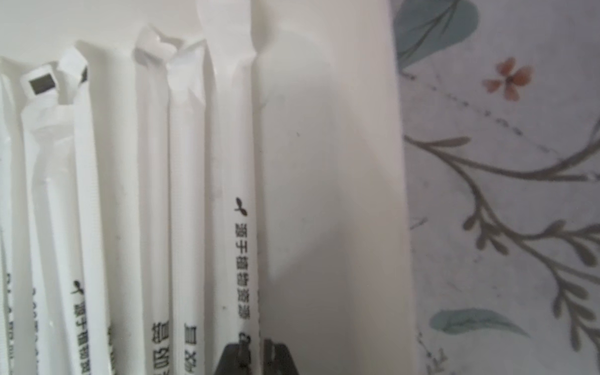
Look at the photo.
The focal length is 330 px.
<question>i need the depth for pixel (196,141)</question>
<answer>0.101 metres.</answer>
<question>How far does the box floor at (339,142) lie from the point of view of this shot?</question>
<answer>0.102 metres.</answer>
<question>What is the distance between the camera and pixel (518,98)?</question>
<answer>0.100 metres.</answer>
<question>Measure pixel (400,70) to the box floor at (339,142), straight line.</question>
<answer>0.026 metres.</answer>
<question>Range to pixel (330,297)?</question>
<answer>0.106 metres.</answer>
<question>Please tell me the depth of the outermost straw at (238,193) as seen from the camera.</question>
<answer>0.102 metres.</answer>
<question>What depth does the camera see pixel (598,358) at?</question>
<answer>0.103 metres.</answer>
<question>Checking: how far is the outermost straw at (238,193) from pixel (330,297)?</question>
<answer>0.041 metres.</answer>
